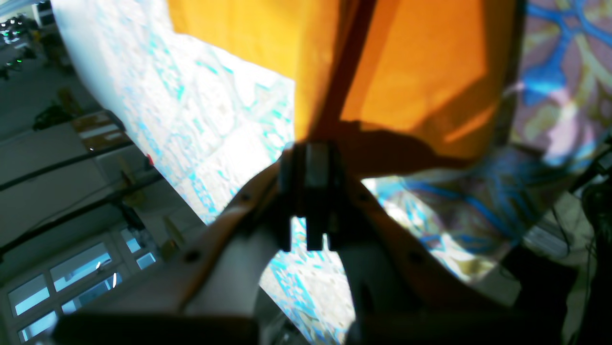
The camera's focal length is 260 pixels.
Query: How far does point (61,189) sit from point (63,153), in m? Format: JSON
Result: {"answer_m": 0.40}
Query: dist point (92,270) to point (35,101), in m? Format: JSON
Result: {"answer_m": 2.00}
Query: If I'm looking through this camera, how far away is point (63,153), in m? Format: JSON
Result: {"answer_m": 2.60}
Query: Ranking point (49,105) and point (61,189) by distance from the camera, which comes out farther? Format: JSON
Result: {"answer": "point (49,105)"}
